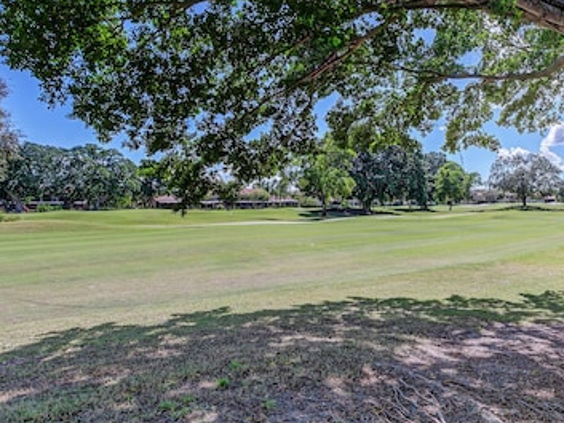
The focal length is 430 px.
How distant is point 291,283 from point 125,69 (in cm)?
725

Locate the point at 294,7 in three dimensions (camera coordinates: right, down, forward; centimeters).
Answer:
(21, -277, 576)

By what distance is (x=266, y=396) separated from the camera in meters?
4.05

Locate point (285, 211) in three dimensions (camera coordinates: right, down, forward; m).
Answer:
(1.13, -0.05, 68.64)

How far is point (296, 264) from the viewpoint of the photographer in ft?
53.5

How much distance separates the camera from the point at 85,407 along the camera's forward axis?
4.17 m

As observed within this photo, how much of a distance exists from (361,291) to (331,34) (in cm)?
690

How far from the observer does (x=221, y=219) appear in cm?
5413

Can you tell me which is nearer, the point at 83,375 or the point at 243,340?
the point at 83,375

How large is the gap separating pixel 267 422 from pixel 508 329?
15.7 ft

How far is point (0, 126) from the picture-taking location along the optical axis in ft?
127

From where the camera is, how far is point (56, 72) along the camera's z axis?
723 centimetres

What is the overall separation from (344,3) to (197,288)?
8918 millimetres

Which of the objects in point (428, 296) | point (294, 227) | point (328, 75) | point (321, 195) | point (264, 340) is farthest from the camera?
point (321, 195)

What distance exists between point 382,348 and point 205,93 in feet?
16.8

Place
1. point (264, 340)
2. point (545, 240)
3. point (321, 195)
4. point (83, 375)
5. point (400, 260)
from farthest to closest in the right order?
1. point (321, 195)
2. point (545, 240)
3. point (400, 260)
4. point (264, 340)
5. point (83, 375)

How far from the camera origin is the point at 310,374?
15.1 feet

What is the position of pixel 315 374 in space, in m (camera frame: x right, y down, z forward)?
(0.39, 1.71, 4.58)

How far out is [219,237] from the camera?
28.4 m

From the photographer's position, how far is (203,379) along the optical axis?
4.69 metres

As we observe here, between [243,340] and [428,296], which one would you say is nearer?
[243,340]

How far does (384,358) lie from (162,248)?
18.7 m

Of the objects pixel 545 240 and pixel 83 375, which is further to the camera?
pixel 545 240
